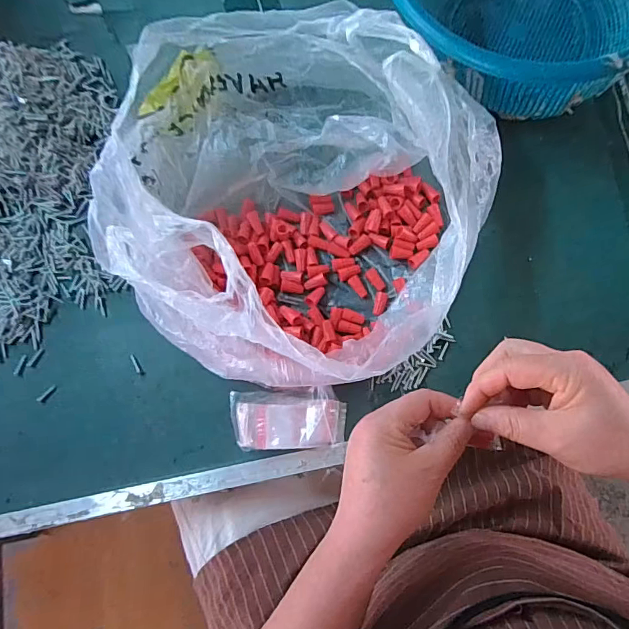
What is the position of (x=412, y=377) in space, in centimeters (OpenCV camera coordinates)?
(9.8, 6.3, 43.2)

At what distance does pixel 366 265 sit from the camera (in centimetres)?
47.0

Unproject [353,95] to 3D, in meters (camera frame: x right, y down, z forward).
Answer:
(0.049, -0.222, 0.526)

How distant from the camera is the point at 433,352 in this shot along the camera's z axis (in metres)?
0.43

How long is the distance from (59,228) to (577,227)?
521 mm

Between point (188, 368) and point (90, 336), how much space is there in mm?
101

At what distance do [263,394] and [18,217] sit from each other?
31.3 cm

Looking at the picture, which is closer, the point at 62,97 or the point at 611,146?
the point at 611,146

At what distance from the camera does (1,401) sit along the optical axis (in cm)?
49.3

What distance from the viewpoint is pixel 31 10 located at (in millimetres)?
623

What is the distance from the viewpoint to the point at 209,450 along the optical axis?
44.8cm

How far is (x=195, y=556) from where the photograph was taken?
1.517 feet

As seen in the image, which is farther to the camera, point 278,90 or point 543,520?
point 278,90

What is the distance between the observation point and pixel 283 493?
0.46 meters

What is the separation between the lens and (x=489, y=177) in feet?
1.34

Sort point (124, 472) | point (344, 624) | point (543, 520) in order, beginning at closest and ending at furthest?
1. point (344, 624)
2. point (543, 520)
3. point (124, 472)

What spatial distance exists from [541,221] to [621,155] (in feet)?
0.37

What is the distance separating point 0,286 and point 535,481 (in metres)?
0.56

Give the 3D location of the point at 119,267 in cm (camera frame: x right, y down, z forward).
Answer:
(-14.2, -3.0, 39.4)

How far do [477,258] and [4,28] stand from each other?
570 millimetres

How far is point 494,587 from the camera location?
269 mm

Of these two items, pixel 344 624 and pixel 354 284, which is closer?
pixel 344 624

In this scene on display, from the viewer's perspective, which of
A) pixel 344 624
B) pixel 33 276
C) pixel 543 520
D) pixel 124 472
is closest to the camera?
pixel 344 624
